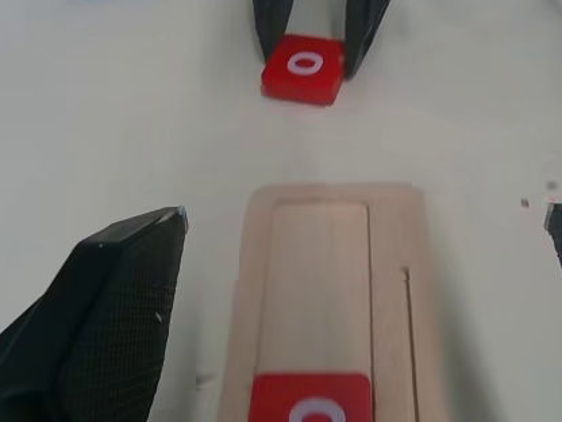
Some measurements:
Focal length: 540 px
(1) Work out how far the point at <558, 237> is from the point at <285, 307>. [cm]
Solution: About 9.8 cm apart.
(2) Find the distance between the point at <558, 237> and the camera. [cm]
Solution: Estimated at 9.7 cm.
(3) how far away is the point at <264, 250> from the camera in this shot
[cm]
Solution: Estimated at 19.0 cm.
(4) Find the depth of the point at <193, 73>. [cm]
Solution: It's about 24.9 cm away.
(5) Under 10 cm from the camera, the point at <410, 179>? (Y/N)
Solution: N
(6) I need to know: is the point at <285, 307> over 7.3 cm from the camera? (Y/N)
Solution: Y
